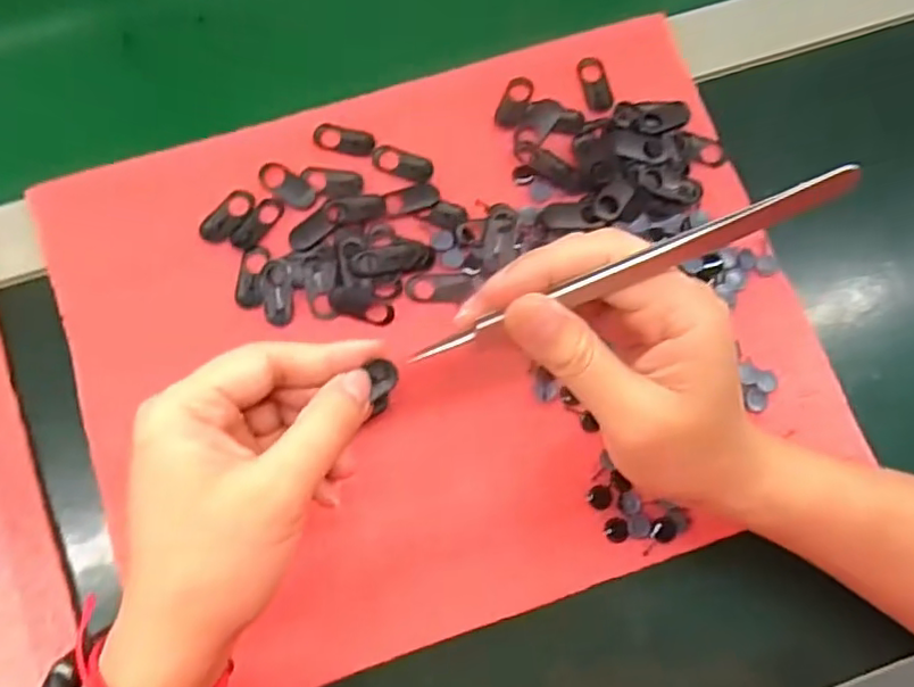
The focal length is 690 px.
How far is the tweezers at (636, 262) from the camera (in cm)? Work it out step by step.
Edges: (408, 361), (861, 172)
Actual span parallel to the image plane ≈ 16.1 cm
Span in pixels = √((861 − 408)² + (361 − 172)²) = 491 px
Depth = focal length × actual span / span in pixels = 690 × 16.1 / 491 = 22.6 cm
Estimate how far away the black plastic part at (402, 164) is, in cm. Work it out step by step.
Edges: (372, 153), (433, 174)
Actual span parallel to the image plane ≈ 3.3 cm
Span in pixels = √((433 − 372)² + (174 − 153)²) = 65 px
Depth = focal length × actual span / span in pixels = 690 × 3.3 / 65 = 35.0 cm
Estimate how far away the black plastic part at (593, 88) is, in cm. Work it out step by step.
Edges: (586, 57), (603, 112)
Actual span parallel to the image plane ≈ 3.0 cm
Span in pixels = √((603 − 586)² + (112 − 57)²) = 58 px
Depth = focal length × actual span / span in pixels = 690 × 3.0 / 58 = 35.7 cm
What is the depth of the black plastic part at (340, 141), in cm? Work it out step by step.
Edges: (312, 133), (375, 146)
Actual span parallel to the image plane ≈ 3.2 cm
Span in pixels = √((375 − 312)² + (146 − 133)²) = 64 px
Depth = focal length × actual span / span in pixels = 690 × 3.2 / 64 = 34.5 cm
